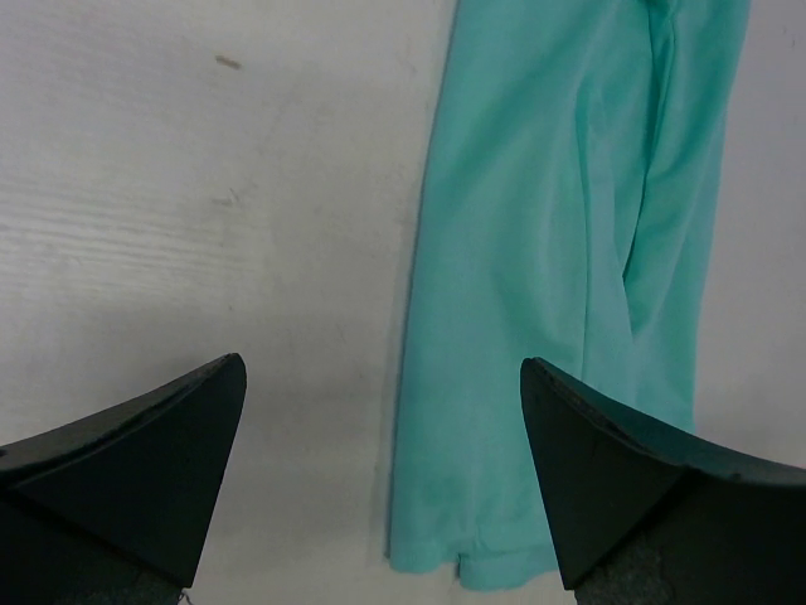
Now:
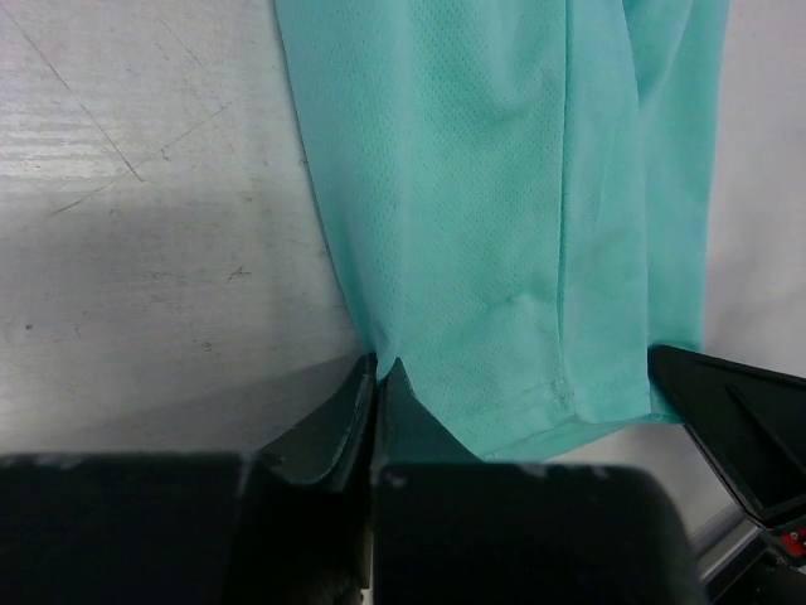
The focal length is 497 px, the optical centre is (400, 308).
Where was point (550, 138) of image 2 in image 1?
[575, 370]
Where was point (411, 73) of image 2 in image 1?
[496, 339]
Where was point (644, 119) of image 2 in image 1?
[643, 357]
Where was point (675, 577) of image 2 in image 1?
on the gripper
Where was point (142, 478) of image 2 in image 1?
on the gripper
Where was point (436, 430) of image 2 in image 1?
on the gripper
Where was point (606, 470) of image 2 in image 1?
on the gripper
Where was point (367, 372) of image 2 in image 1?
on the gripper
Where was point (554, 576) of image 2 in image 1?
on the gripper
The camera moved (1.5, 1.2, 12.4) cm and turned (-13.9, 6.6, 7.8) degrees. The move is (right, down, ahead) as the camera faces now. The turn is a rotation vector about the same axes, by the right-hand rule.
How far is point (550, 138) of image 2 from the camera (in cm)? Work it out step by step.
In image 1: (575, 370)
Lens distortion: small
With the camera's turn undone = (575, 370) rotated by (13.9, -6.6, -7.8) degrees = (512, 229)
Disparity in y = 229 - 138 = 91 px
Pixels from centre = 229 - 308 = -79 px
Depth = (focal length × move down - pixels from centre × move ahead) / disparity = (497 × 1.2 - (-79) × 12.4) / 91 = (596.4 - (-979.6)) / 91 = 1576 / 91 = 17.3 cm
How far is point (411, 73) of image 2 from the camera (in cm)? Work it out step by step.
In image 1: (496, 339)
Lens distortion: small
With the camera's turn undone = (496, 339) rotated by (13.9, -6.6, -7.8) degrees = (434, 209)
Disparity in y = 209 - 73 = 136 px
Pixels from centre = 209 - 308 = -99 px
Depth = (focal length × move down - pixels from centre × move ahead) / disparity = (497 × 1.2 - (-99) × 12.4) / 136 = (596.4 - (-1227.6)) / 136 = 1824 / 136 = 13.4 cm
